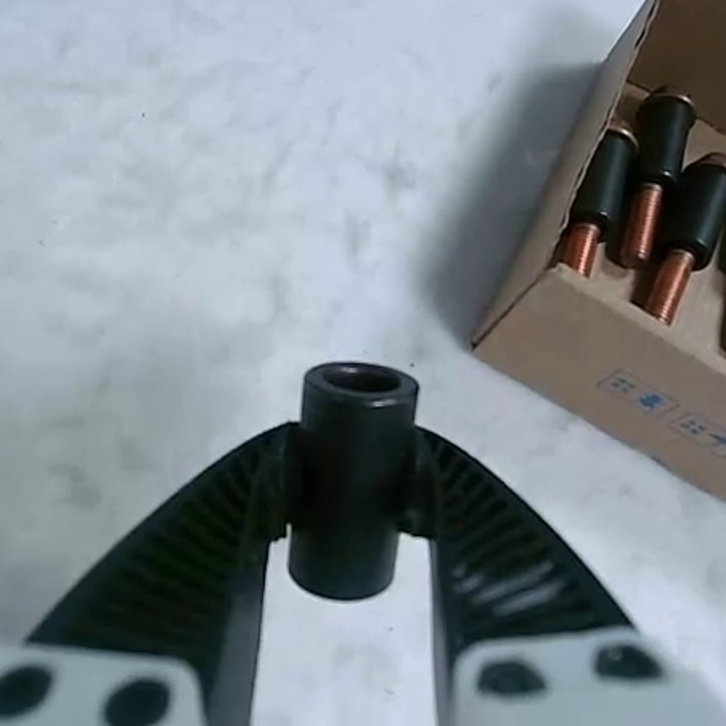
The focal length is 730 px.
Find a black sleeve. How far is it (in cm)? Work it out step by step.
Pixel: (352, 493)
Opposite edges: (360, 363), (360, 599)
Size in the image = 599 - 363 = 236 px
Physical size: about 4.1 cm
Distance = focal length * physical size / size in the image = 730 * 4.1 / 236 = 12.7 cm
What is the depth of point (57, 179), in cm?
22.4
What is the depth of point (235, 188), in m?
0.234
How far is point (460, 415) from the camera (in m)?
0.215
